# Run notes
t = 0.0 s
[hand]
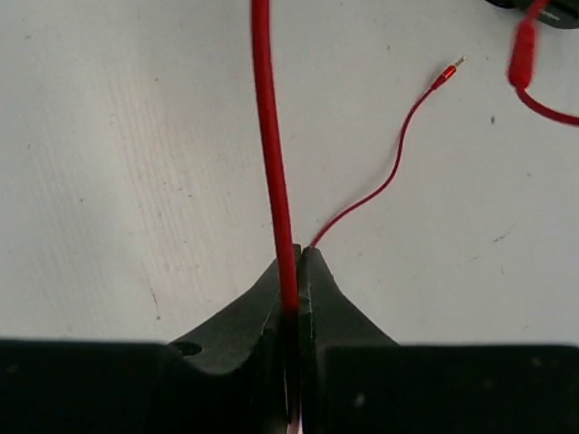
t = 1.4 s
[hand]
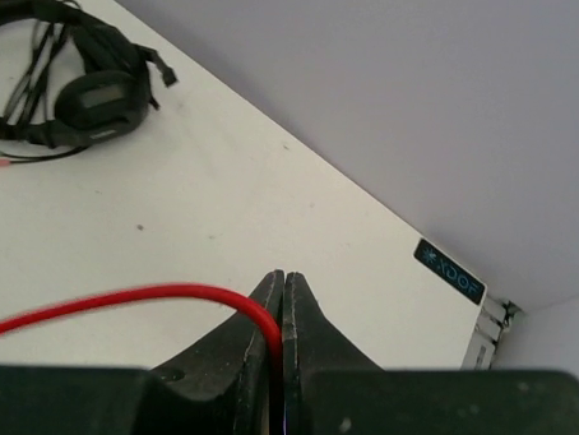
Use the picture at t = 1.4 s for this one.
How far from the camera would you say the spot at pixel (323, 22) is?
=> 50.6 cm
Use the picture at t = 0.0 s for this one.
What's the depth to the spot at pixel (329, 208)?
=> 38.0 cm
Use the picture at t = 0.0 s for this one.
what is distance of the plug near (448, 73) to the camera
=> 40.7 cm
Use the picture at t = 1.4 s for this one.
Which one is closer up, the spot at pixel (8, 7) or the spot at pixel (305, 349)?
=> the spot at pixel (305, 349)
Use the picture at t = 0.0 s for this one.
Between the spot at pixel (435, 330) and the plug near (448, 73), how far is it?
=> 22.6 cm
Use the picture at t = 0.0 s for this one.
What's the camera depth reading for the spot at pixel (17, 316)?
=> 30.0 cm
